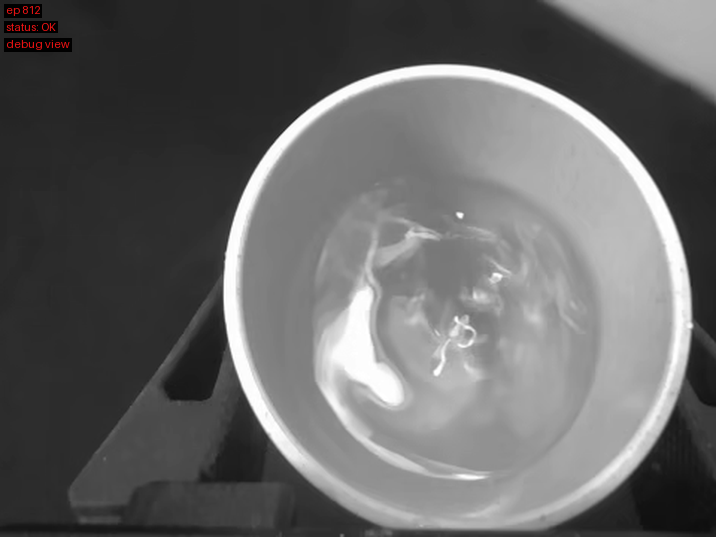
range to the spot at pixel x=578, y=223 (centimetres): 9.7
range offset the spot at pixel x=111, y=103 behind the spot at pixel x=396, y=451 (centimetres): 21.1
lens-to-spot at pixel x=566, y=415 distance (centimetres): 9.5
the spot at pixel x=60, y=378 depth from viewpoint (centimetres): 25.5
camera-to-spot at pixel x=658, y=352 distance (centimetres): 7.3
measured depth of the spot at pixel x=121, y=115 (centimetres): 31.3
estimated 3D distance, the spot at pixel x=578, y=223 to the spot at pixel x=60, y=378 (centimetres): 25.9
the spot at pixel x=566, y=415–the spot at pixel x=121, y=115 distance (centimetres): 31.4
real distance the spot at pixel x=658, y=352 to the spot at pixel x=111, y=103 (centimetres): 33.8
